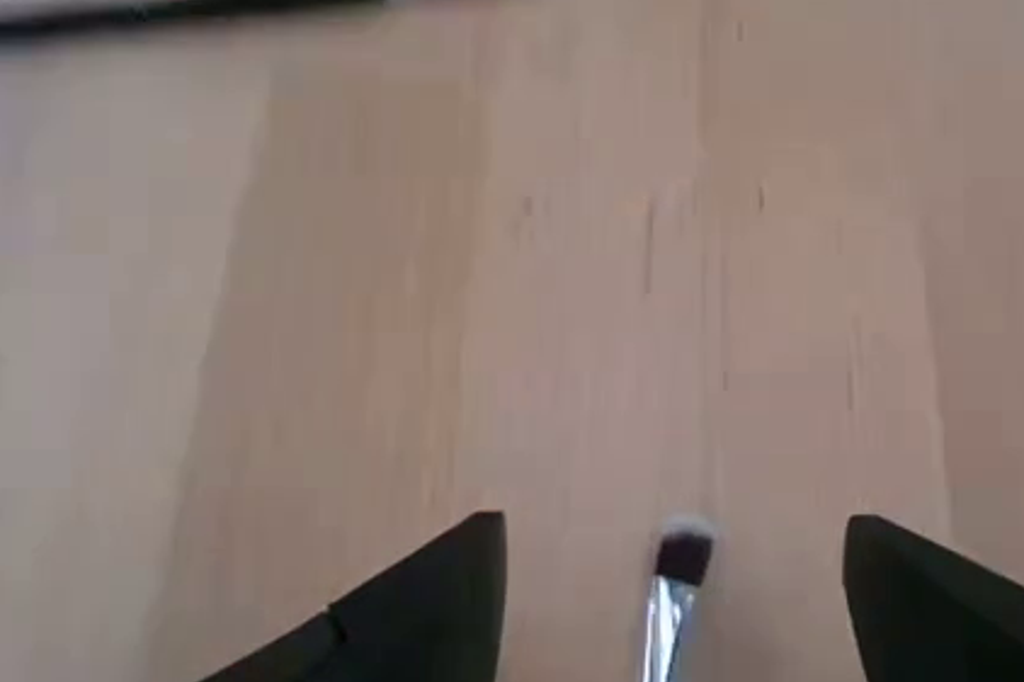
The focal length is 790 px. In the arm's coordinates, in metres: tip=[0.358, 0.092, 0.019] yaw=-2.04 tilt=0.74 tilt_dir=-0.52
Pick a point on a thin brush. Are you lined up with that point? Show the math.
Thin brush: at (663, 654)
Spot straight below the gripper: (661, 586)
Offset right in the image: about 0.000 m
Offset up in the image: about -0.011 m
Image right, in the arm's axes = (cos(yaw), sin(yaw)) = (cos(-2.04), sin(-2.04)) = (-0.452, -0.892)
Image up, in the arm's axes = (-sin(yaw), cos(yaw)) = (0.892, -0.452)
Move = offset right * image right + offset up * image up = 0.000 * (-0.452, -0.892) + (-0.011) * (0.892, -0.452) = (-0.010, 0.005) m
Goal = tip + move = (0.358, 0.092) + (-0.010, 0.005) = (0.348, 0.097) m
Distance to move = sqrt((-0.010)^2 + 0.005^2) = 0.011 m
Lined up (within 0.02 m)? 0.011 < 0.02, so yes
